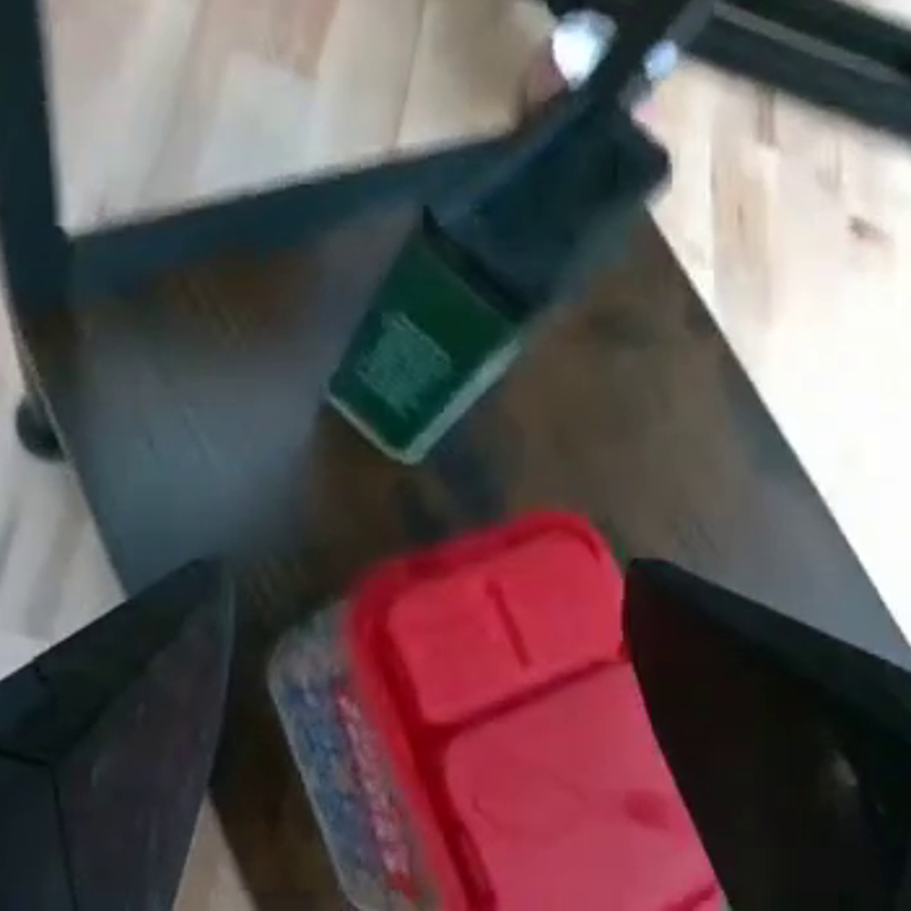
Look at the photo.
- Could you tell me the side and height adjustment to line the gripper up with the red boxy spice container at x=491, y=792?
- Right: 0.4 in, then down: 1.3 in
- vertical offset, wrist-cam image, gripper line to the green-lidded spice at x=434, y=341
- Up: 0.6 in
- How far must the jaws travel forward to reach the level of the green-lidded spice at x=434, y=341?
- About 3.1 in
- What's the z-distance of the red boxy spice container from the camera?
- About 4.8 in
